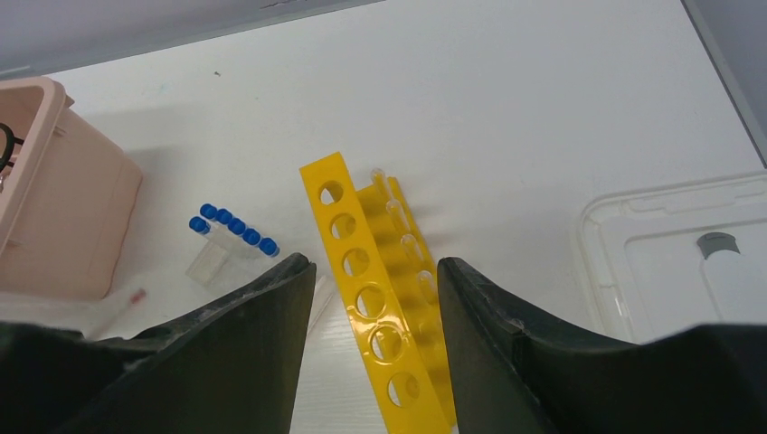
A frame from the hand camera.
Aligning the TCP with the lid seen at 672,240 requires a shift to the right.
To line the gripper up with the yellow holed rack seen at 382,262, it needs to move 0.4 centimetres right.
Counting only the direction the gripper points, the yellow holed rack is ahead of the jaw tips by 7.8 centimetres.
